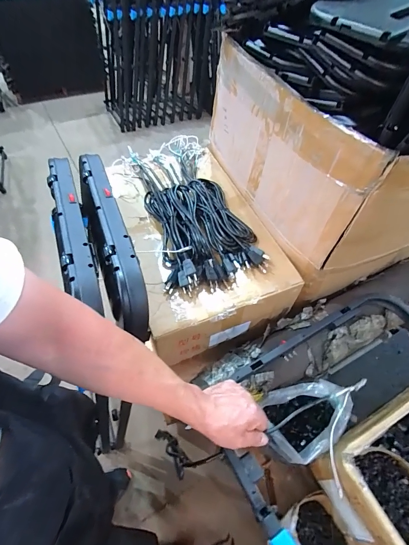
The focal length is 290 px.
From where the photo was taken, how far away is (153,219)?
2.411 ft

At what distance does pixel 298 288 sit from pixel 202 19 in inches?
101.16

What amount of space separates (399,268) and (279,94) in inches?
20.67

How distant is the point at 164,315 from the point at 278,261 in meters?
0.283

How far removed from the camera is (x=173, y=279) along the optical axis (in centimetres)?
61.0

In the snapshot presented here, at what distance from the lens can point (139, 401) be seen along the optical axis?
41.5 cm

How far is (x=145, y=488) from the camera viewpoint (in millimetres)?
1149

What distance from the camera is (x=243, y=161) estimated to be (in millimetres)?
754

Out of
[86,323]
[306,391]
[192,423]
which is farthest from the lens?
[306,391]

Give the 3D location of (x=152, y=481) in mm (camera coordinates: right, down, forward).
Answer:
(-205, 820, 1155)

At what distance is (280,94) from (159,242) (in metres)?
0.388

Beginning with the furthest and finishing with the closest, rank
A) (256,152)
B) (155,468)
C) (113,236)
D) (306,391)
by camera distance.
(155,468), (256,152), (306,391), (113,236)

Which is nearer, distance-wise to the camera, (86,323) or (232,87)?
(86,323)

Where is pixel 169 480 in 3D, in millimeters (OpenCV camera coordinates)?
(-139, 818, 1158)

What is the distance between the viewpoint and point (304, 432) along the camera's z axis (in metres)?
0.640

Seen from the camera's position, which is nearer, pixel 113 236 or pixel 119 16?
pixel 113 236

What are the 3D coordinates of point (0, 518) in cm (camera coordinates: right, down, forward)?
(-19.0, 22.9, 27.4)

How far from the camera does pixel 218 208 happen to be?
0.726 meters

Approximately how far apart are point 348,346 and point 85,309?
1.815ft

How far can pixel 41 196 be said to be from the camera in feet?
7.190

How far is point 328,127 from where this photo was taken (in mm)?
475

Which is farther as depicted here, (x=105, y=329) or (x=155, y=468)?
(x=155, y=468)

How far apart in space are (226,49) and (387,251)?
23.31 inches
